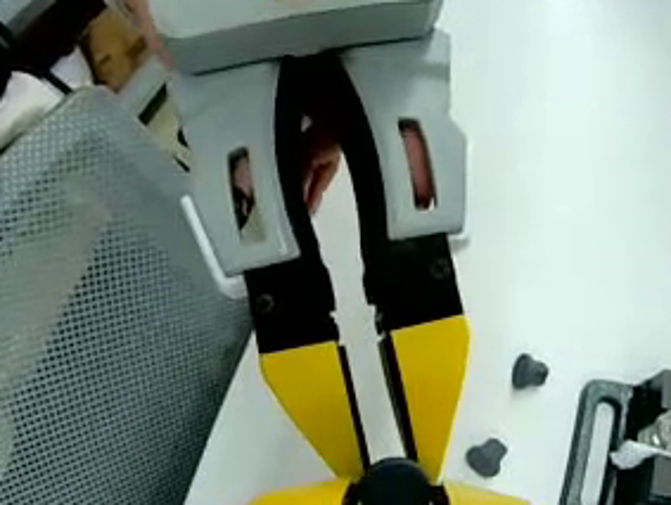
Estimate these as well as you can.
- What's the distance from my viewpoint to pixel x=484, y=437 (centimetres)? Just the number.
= 23.1
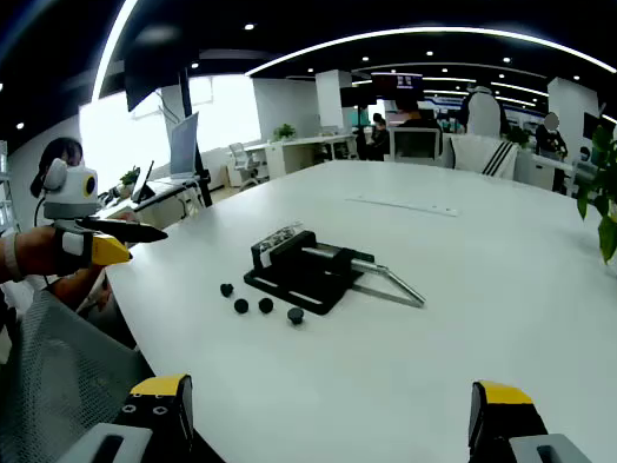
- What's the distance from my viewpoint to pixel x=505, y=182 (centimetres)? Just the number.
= 67.0
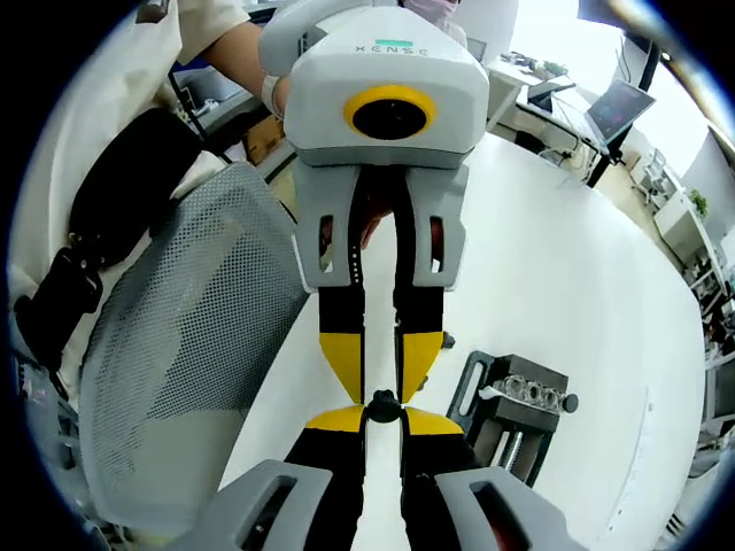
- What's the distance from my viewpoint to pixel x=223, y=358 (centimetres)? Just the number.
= 22.6
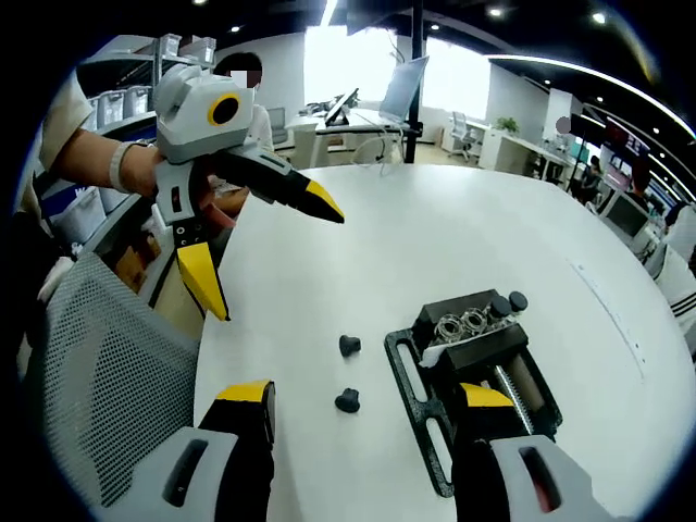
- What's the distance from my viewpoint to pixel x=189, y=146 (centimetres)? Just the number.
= 11.6
